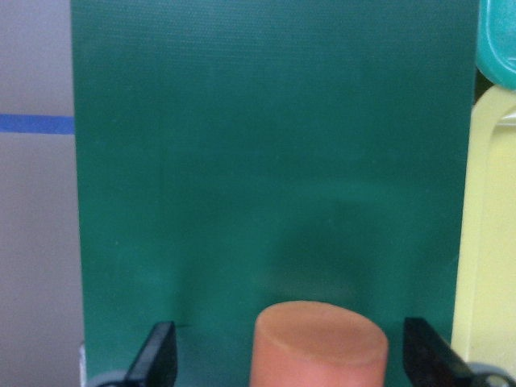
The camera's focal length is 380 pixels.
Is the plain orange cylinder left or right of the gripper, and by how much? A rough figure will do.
6 millimetres right.
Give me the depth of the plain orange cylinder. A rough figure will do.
Around 128 millimetres.
